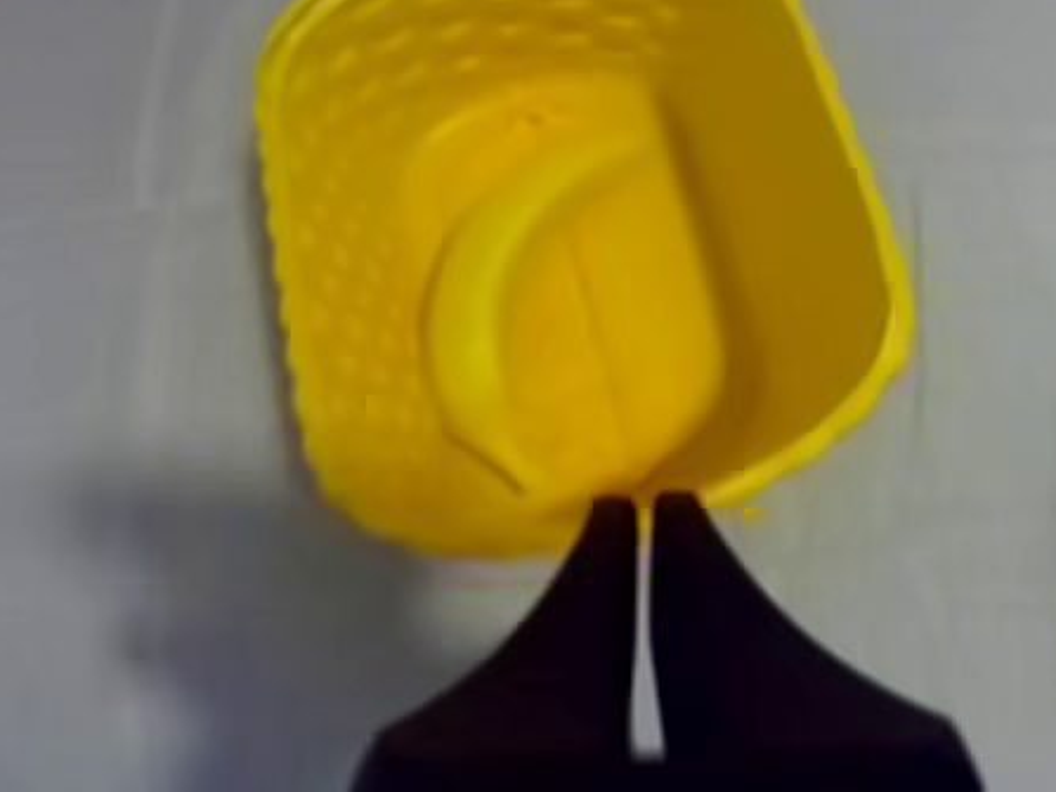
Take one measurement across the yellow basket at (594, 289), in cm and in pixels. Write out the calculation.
Real size ~ 19.0 cm
Edges: (282, 288), (854, 142)
Size in pixels = sqrt((854 - 282)**2 + (288 - 142)**2) = 590 px
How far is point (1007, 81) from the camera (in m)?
0.426
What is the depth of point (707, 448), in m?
0.360
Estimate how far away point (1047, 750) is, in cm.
33.8
